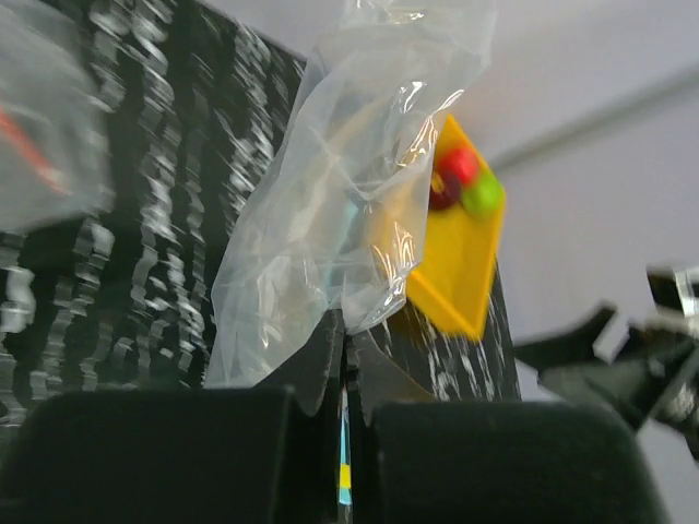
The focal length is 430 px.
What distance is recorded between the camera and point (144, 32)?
47.7 cm

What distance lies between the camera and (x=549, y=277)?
0.892 metres

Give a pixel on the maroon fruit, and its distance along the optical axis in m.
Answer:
[441, 197], 0.725 m

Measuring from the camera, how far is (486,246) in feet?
2.640

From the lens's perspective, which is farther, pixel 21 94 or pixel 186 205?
pixel 186 205

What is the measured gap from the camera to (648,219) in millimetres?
775

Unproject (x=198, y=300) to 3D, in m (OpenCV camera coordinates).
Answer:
(-0.159, 0.036, 0.442)

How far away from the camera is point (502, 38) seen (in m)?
0.643

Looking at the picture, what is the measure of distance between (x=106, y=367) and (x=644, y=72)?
3.028ft

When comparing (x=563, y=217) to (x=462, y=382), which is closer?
(x=462, y=382)

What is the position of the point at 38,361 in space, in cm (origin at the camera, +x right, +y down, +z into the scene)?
(-25.1, 7.7, 33.8)

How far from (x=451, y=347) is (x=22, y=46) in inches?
26.42

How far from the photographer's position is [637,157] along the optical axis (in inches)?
31.58

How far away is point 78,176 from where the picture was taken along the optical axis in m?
0.392

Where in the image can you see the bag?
[328, 207]

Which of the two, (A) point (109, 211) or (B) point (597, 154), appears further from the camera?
(B) point (597, 154)

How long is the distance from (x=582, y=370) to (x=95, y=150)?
1.588 ft

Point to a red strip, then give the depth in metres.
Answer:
(31, 149), 0.367 metres

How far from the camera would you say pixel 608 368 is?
0.344 m

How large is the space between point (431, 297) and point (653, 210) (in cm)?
48.0
